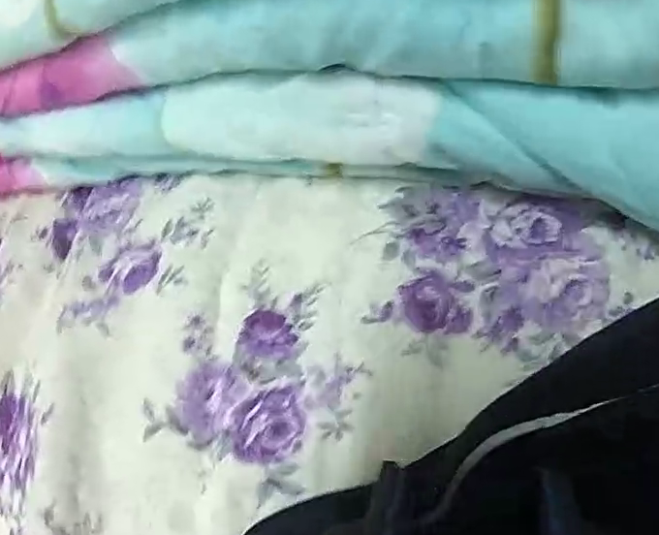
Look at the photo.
Q: Less than 6 cm between the lens and pixel x=418, y=376? Return JSON.
A: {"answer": false}
Q: What's the depth of pixel x=272, y=221 in this frame? Measure in centimeters. A rough figure will do. Return JSON.
A: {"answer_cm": 18}
Q: What's farther from the viewpoint: pixel x=355, y=417 or the floral bed sheet at x=86, y=331? Return JSON.
A: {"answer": "floral bed sheet at x=86, y=331"}
Q: Tell me the distance from the camera to pixel x=233, y=285. Measure in centimeters. A rough figure will do. Return JSON.
A: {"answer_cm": 17}
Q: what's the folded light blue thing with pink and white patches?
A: a folded blanket or bedding
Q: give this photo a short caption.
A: soft patterned fabrics on what looks like a bed.
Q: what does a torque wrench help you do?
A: it helps you tighten a bolt or nut to a set amount of torque.
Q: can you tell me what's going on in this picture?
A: it's a close view of fabric printed with purple roses, with folded light blue cloth along the top and something black in the bottom right corner.
